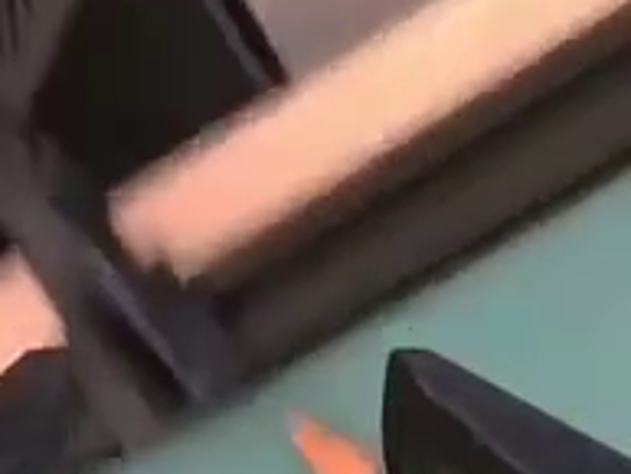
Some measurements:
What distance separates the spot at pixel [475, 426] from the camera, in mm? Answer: 89
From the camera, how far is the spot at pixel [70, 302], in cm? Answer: 18.9
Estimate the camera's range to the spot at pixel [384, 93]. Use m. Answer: 0.207
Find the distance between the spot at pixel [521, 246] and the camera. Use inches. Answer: 7.8
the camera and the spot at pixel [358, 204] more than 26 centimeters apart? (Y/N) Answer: N
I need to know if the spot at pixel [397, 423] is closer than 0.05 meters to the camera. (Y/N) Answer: N
